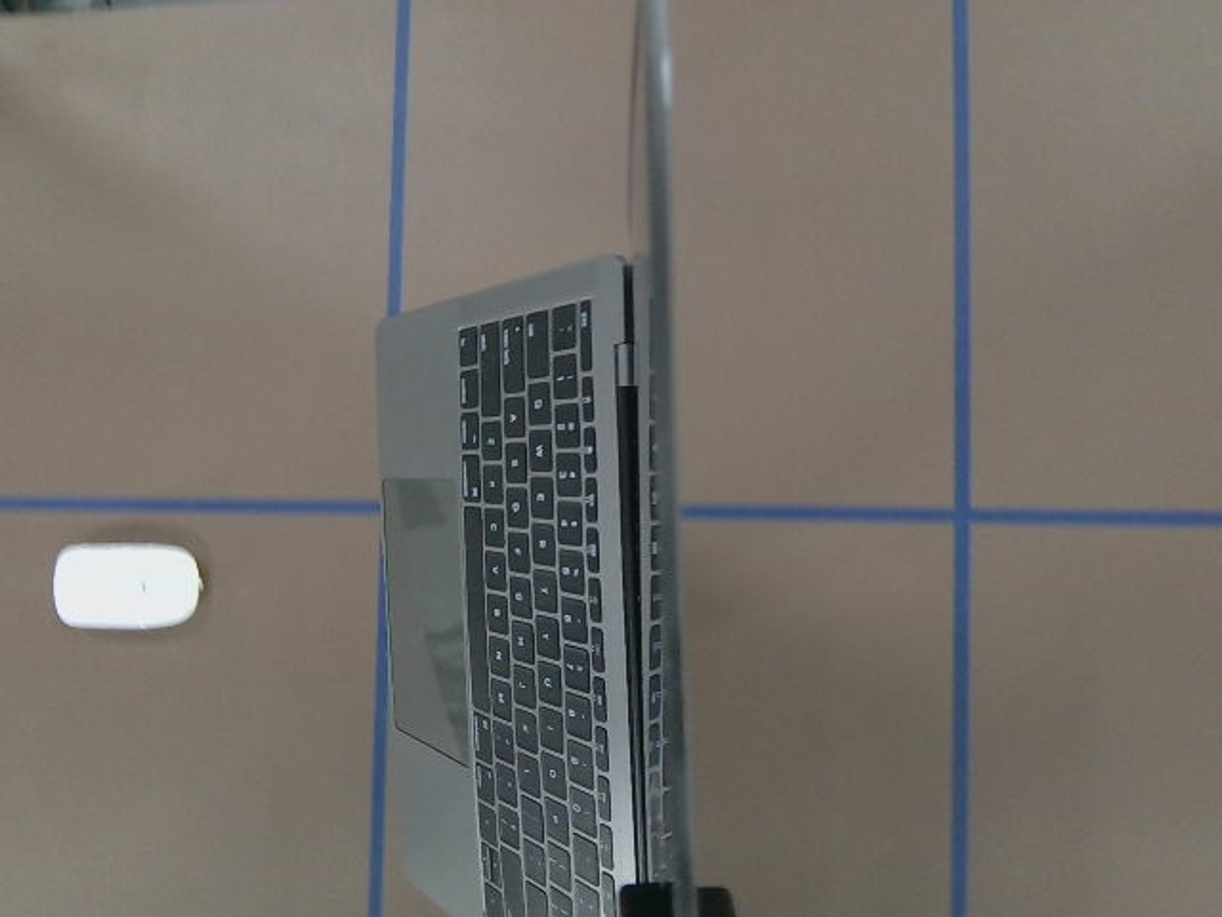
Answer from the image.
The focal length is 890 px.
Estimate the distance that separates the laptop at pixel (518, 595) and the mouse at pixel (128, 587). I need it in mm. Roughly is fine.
487 mm.
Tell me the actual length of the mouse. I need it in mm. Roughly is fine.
121 mm.
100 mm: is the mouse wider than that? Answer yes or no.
No.
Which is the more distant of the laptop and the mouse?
The mouse.
